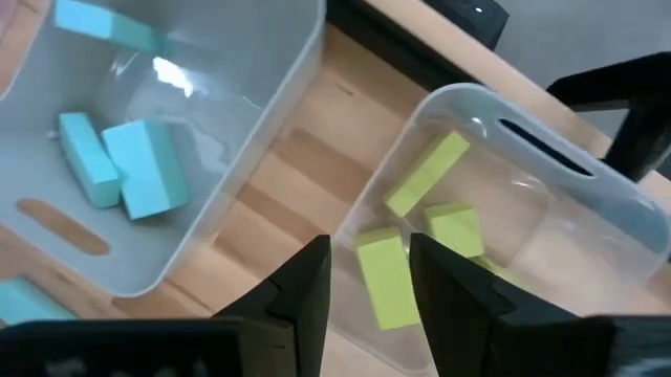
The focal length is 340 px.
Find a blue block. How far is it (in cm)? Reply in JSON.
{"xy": [138, 142], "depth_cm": 21.7}
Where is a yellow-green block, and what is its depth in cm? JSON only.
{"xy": [448, 147], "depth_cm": 20.7}
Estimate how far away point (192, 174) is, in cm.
25.1
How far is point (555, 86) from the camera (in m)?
0.316
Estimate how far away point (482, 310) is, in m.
0.061
